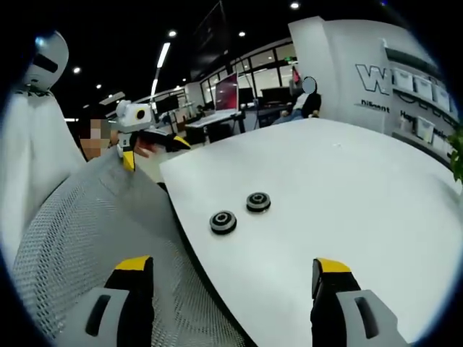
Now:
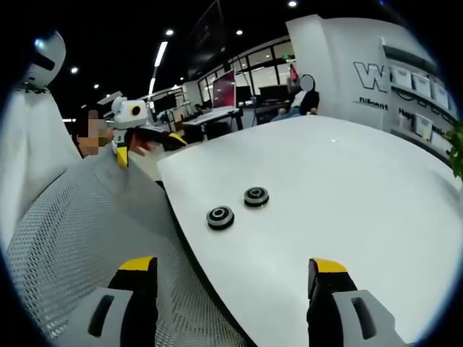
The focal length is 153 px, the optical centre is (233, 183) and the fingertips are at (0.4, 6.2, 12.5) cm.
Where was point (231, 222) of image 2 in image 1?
[234, 226]
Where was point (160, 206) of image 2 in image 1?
[163, 209]
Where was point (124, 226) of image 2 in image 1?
[129, 231]
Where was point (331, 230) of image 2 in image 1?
[332, 233]
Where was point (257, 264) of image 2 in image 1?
[259, 267]
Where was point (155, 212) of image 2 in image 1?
[158, 214]
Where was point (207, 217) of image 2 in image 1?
[211, 222]
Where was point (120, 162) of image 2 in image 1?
[126, 166]
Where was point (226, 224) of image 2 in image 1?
[229, 229]
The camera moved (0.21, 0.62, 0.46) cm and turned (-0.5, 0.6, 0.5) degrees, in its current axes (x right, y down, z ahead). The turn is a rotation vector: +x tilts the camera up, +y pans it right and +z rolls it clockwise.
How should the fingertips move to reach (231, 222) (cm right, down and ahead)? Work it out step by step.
In image 1: (234, 226)
Lens distortion: small
Corrected for the turn = (234, 226) rotated by (0.5, -0.6, -0.5) degrees = (233, 225)
Shift in y = 225 - 222 = 3 px, too small to triangulate
Estimated depth ~ 22.4 cm
Right of the camera = (x - centre x) * depth / focal length = (231 - 233) * 22.4 / 153 = -0.3 cm
Down from the camera = (y - centre y) * depth / focal length = (222 - 183) * 22.4 / 153 = 5.7 cm
From the fingertips = (right, down, depth) - fingertips = (-0.3, 5.7, 22.4) - (0.4, 6.2, 12.5) = (-0.7, -0.5, 9.9) cm
If I closed now, would that point be between the fingertips? no
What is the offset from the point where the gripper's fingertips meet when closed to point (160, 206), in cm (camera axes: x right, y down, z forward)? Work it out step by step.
In image 1: (163, 209)
Lens distortion: small
Corrected for the turn = (163, 209) rotated by (0.5, -0.6, -0.5) degrees = (161, 208)
Shift in y = 208 - 206 = 2 px, too small to triangulate
Estimated depth ~ 29.3 cm
Right of the camera ~ -15.3 cm
Down from the camera ~ 4.8 cm
From the fingertips = (right, down, depth) - fingertips = (-15.3, 4.8, 29.3) - (0.4, 6.2, 12.5) = (-15.7, -1.4, 16.8) cm
If I closed now, would that point be between the fingertips? no
